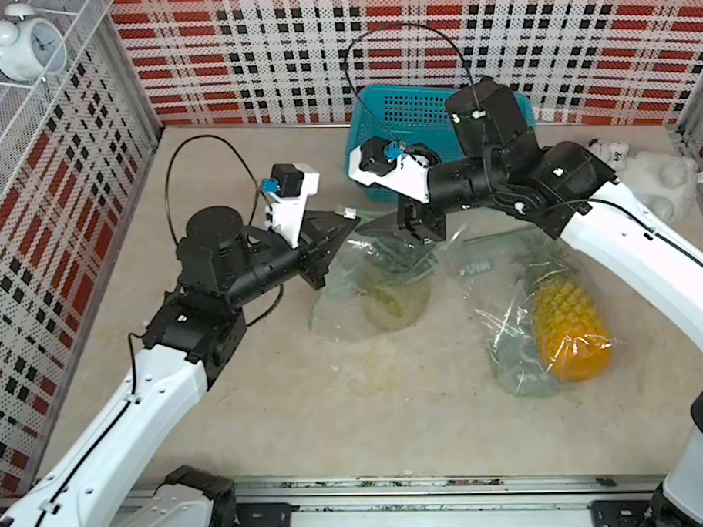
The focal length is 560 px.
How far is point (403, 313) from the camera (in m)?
0.85
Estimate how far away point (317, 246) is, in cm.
63.9
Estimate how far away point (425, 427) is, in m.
0.84
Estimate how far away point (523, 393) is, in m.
0.88
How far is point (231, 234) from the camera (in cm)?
56.8
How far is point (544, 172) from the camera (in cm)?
51.8
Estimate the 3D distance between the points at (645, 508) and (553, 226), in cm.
50.0
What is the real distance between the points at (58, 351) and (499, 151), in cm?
82.7
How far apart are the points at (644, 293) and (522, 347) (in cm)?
45.0
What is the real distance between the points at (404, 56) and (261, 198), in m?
0.62
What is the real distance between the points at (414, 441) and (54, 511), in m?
0.52
